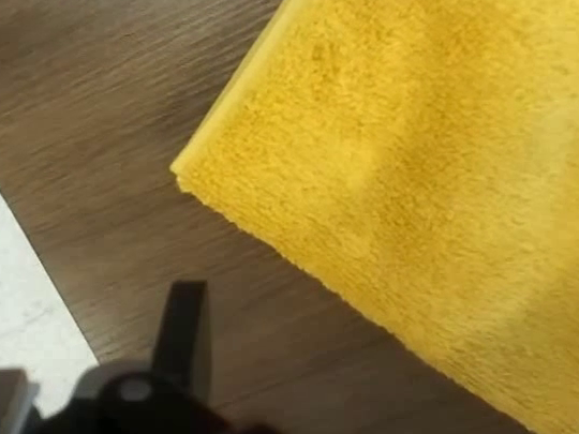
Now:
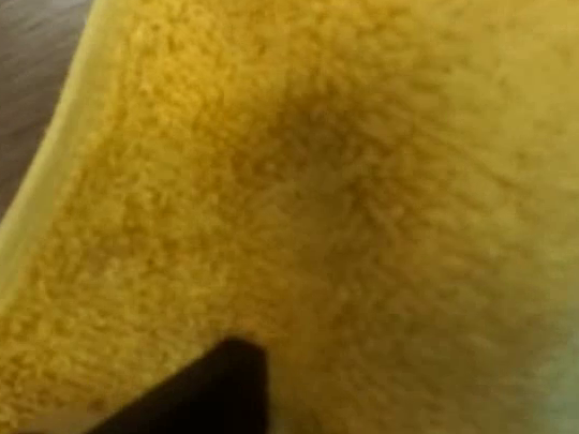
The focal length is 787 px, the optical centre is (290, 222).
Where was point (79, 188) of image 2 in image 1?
[240, 119]
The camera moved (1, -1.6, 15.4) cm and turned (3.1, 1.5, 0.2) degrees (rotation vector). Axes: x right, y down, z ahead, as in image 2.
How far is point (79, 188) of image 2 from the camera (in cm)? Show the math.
Match in image 1: (240, 119)
Lens distortion: small
With the camera's turn undone = (240, 119) rotated by (-3.1, -1.5, -0.2) degrees = (219, 162)
Shift in x = 219 - 79 = 140 px
Pixels from centre = 219 - 290 = -71 px
Depth = (focal length × move right - pixels from centre × move ahead) / shift = (787 × 1 - (-71) × 15.4) / 140 = (787 - (-1093.4)) / 140 = 1880.4 / 140 = 13.4 cm
